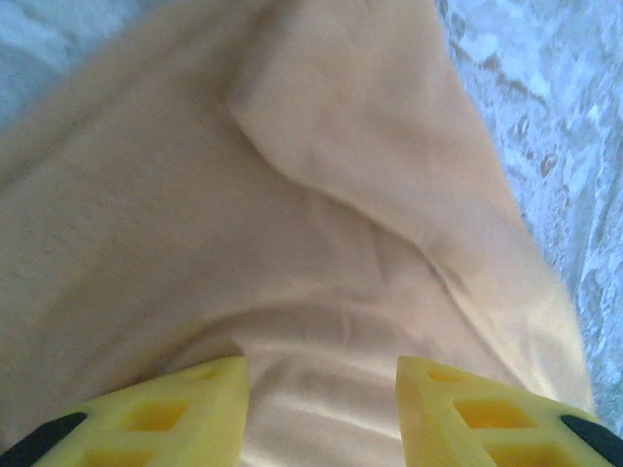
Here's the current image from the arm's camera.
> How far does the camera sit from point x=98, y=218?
0.070 meters.
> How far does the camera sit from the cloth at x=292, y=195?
0.088 meters.
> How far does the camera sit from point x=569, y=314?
0.157 meters.
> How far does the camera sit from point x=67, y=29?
0.061 meters.
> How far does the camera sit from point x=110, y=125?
0.067 meters.
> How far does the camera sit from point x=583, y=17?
0.118 meters.
